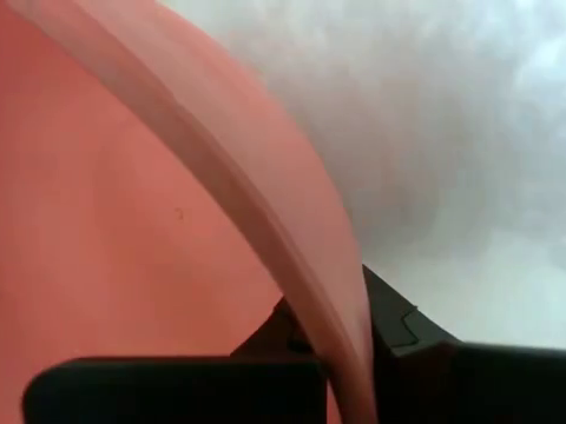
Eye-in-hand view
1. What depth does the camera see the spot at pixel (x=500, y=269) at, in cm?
11.0 cm
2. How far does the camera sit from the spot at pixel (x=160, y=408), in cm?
3.6 cm
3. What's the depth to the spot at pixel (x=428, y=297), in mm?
119 mm
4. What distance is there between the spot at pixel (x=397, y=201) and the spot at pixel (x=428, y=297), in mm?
33 mm
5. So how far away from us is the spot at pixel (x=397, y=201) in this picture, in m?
0.114 m
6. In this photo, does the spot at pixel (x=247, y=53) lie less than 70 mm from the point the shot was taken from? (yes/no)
No
